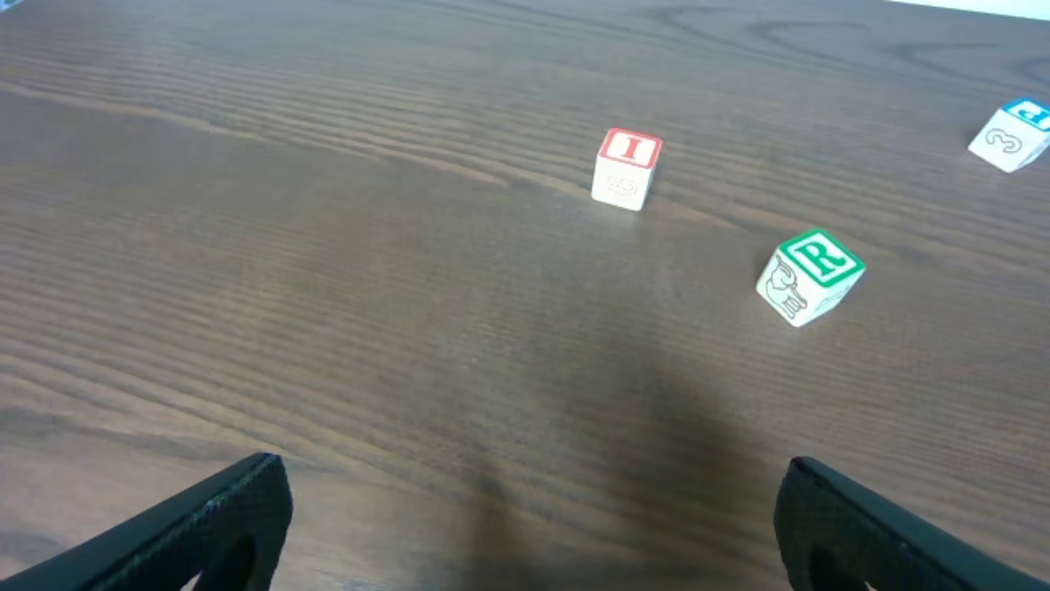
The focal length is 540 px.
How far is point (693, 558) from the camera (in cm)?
19.3
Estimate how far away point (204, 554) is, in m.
0.073
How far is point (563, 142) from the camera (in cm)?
34.4
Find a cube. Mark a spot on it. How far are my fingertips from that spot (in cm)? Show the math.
Where the fingertips would meet: at (523, 484), depth ≈ 9.5 cm
Cube: at (814, 270), depth ≈ 24.1 cm
Forward = object depth - fingertip depth = 24.1 - 9.5 = 14.6 cm
Right of the fingertips ≈ 13.1 cm
Down from the fingertips ≈ -4.5 cm
Straight-line distance = √(forward² + right² + down²) = √(14.6² + 13.1² + (-4.5)²) = 20.1 cm
